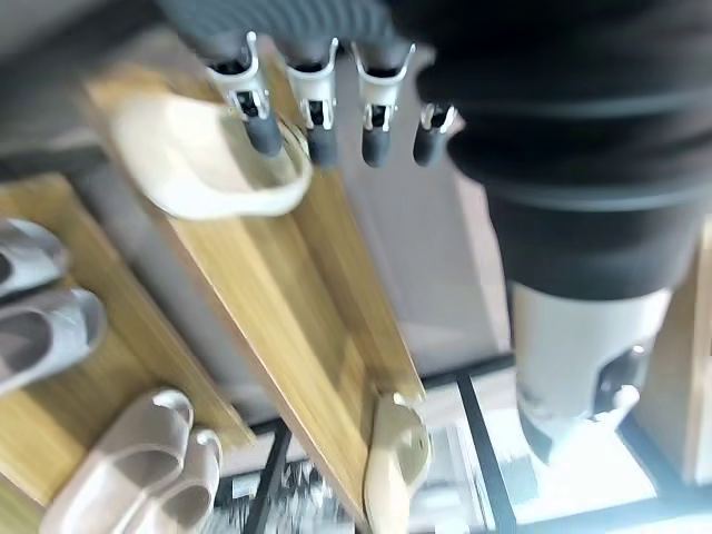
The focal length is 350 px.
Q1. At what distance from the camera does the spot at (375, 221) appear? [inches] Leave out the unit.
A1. 22.5

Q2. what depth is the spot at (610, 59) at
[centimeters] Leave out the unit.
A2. 4.8

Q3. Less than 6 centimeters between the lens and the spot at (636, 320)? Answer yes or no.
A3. no

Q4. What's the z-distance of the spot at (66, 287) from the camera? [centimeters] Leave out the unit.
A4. 51.6

